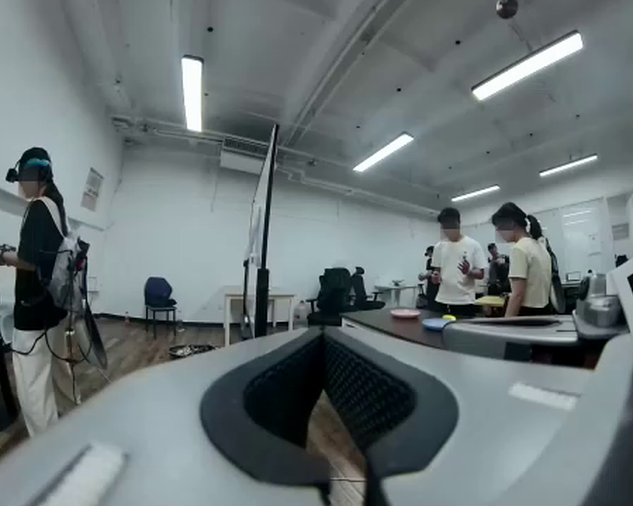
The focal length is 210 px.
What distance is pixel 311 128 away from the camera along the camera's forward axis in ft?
11.063

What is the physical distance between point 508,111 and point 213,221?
5817 millimetres

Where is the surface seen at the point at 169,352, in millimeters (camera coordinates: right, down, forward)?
(-1693, 1189, 2130)

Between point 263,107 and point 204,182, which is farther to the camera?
point 204,182

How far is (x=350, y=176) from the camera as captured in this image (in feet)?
15.784

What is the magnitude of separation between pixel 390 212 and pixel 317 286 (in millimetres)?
2835

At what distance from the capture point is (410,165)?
4.731m

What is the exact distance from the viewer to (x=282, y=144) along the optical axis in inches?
139.09

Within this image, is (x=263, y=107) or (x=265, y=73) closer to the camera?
(x=265, y=73)

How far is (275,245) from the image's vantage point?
4105 millimetres

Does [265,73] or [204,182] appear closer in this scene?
[265,73]

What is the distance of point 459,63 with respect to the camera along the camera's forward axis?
5.977 feet

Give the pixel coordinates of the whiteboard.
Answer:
(265,229)

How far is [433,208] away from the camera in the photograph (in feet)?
20.370

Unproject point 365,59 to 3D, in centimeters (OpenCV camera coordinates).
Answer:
(60.5, -243.5, 199.9)

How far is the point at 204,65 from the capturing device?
187.3 cm

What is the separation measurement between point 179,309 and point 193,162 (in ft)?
8.757

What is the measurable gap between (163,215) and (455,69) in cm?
511.8
